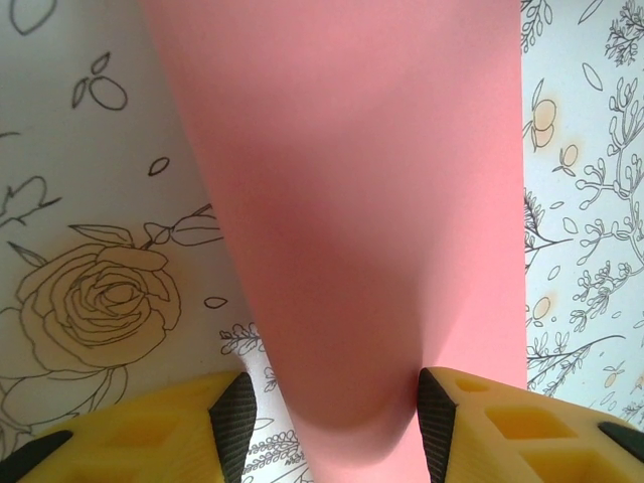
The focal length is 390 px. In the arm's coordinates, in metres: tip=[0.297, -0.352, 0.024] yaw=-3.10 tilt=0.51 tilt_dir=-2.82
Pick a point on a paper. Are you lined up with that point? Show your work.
Paper: pixel (352, 231)
Going straight down, the gripper lands at: (329, 381)
Error right in the picture ≈ 0.007 m
Error up in the picture ≈ 0.038 m
Picture right, in the arm's axes = (cos(yaw), sin(yaw)) = (cos(-3.10), sin(-3.10)) = (-0.999, -0.042)
Picture up, in the arm's axes = (-sin(yaw), cos(yaw)) = (0.042, -0.999)
Move = error right · picture right + error up · picture up = 0.007 · (-0.999, -0.042) + 0.038 · (0.042, -0.999) = (-0.005, -0.038) m
Target = tip + move = (0.297, -0.352) + (-0.005, -0.038) = (0.292, -0.390) m
Distance to move = √((-0.005)² + (-0.038)²) = 0.038 m
Lined up (within 0.02 m)? 0.038 ≥ 0.02, so no
